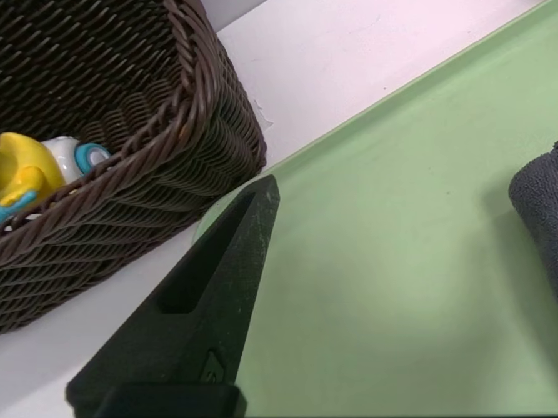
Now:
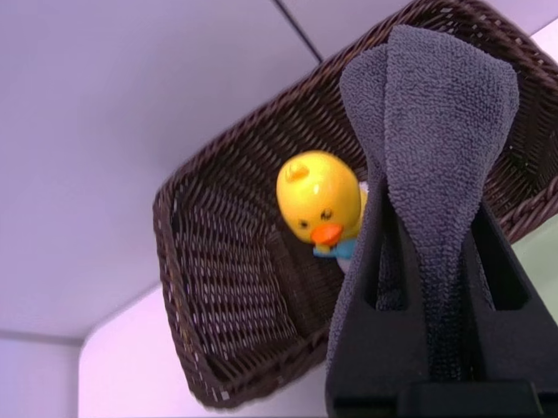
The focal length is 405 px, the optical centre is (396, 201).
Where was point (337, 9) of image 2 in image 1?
out of view
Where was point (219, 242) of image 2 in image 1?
out of view
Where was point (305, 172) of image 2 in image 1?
out of view
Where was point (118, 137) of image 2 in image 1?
out of view
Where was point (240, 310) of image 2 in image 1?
out of view
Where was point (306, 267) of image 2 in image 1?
hidden
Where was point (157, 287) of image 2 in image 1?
out of view
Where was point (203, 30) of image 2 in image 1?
out of view
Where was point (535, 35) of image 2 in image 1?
out of view
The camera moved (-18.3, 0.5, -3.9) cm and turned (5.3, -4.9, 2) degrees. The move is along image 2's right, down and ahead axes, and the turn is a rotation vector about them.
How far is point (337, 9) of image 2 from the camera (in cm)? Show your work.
In image 1: out of view, so can't triangulate
Depth by eye ≈ 28.9 cm
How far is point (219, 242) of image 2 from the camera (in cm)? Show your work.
In image 1: out of view, so can't triangulate
Depth by eye ≈ 34.3 cm
